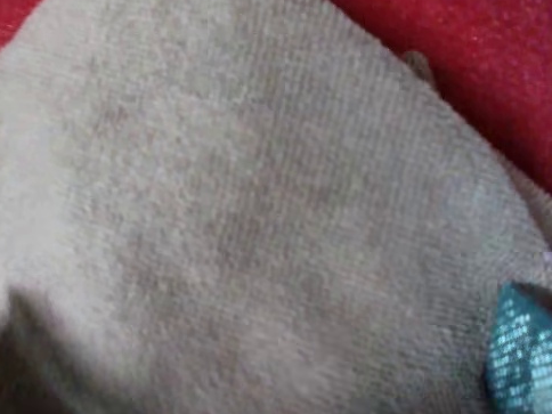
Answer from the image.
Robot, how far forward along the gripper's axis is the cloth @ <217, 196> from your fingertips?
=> 0.8 centimeters
